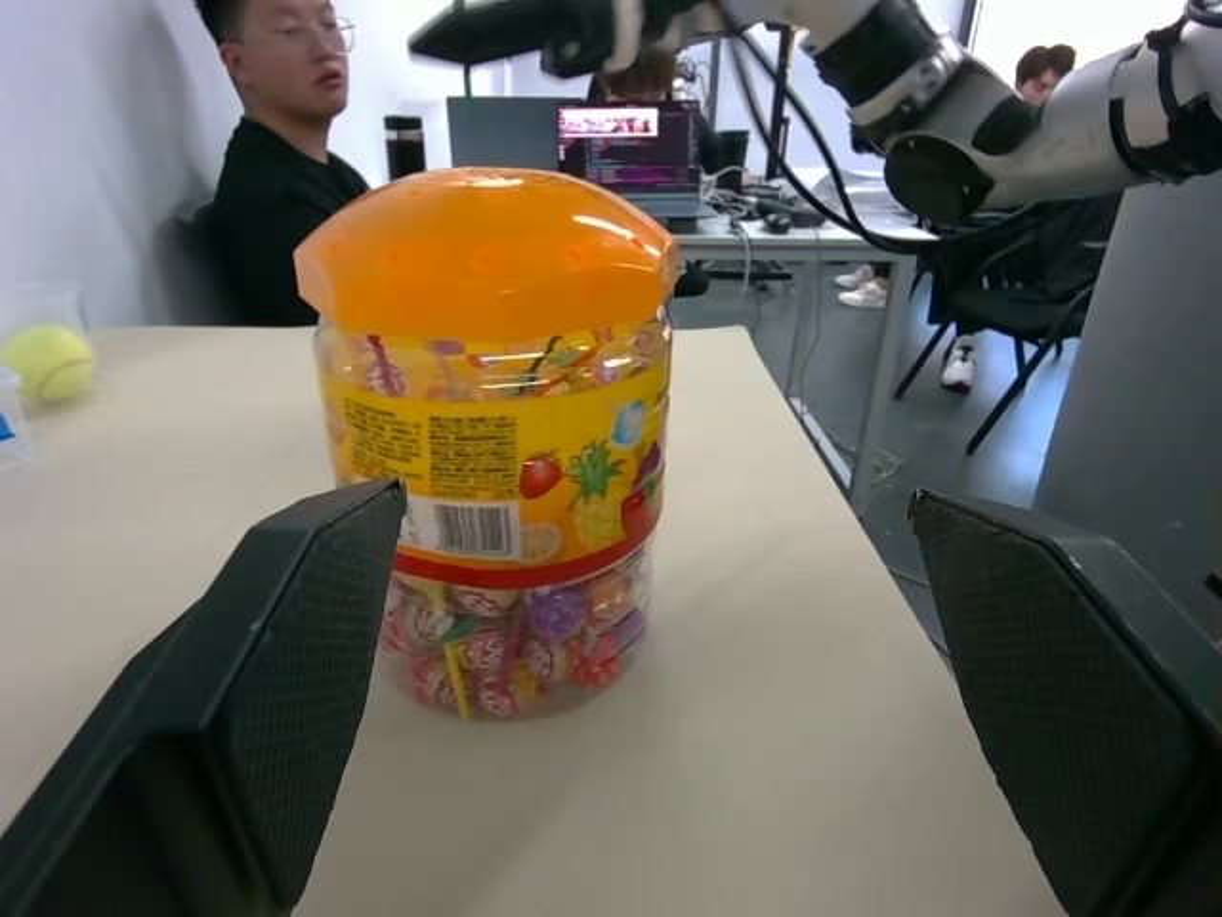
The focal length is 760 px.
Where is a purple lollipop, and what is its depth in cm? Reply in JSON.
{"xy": [558, 610], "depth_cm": 25.9}
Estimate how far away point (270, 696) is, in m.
0.062
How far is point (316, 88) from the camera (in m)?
0.988
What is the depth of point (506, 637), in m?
0.258
